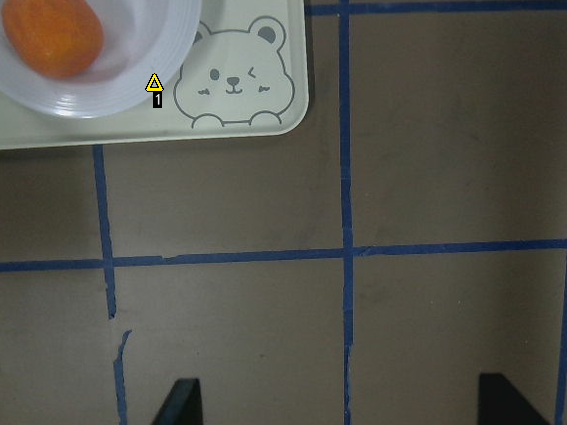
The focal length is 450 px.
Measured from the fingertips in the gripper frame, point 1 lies 15.2 cm to the left, 15.9 cm up and 28.5 cm forward.
